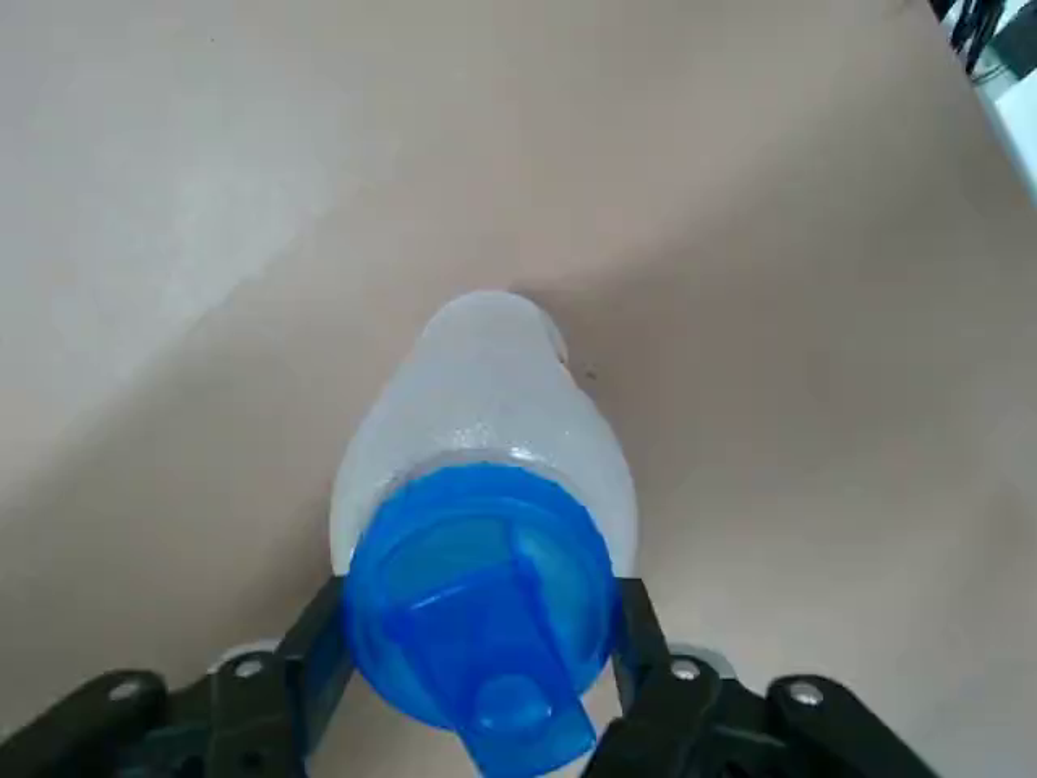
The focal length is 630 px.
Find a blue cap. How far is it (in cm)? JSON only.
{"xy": [480, 598], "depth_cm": 13.3}
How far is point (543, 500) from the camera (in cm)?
14.0
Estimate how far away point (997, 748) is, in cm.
51.8
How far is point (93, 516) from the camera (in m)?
0.414
